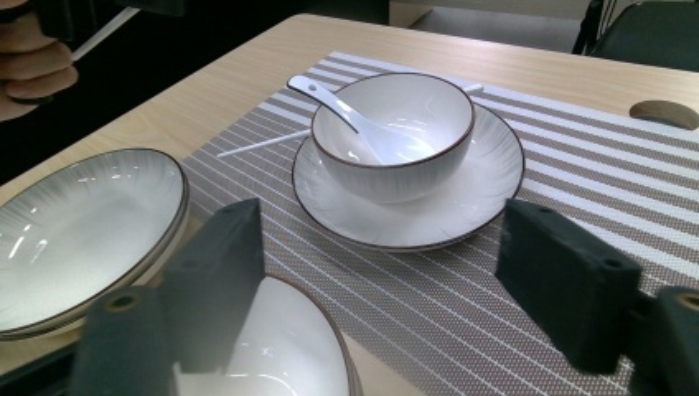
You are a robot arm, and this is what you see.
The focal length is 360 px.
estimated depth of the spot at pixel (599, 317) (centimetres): 6.4
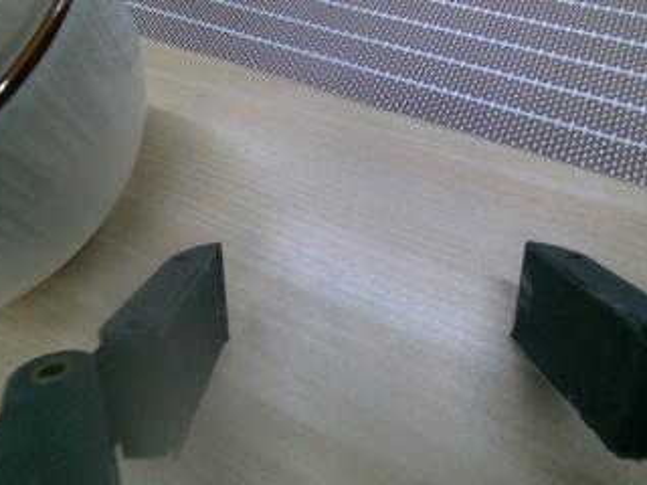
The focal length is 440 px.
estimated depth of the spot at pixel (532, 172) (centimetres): 12.0
